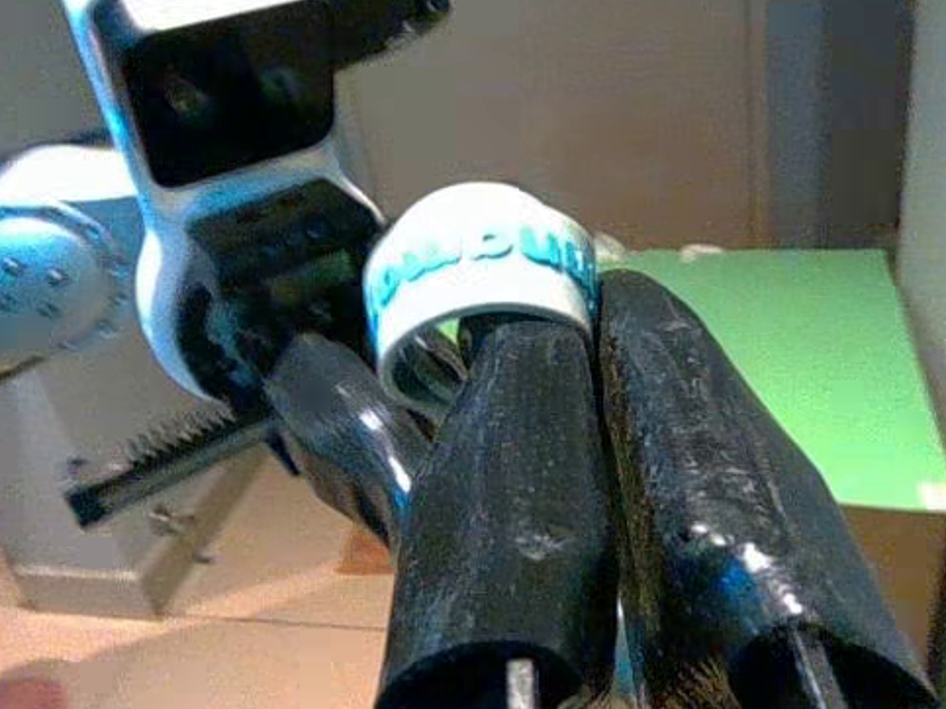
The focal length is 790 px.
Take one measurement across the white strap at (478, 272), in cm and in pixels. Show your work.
True size ≈ 3.0 cm
Edges: (365, 309), (589, 237)
Size in the image = √((589 − 365)² + (309 − 237)²) = 235 px
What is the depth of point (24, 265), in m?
0.22
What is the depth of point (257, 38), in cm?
15.1
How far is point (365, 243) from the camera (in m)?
0.17
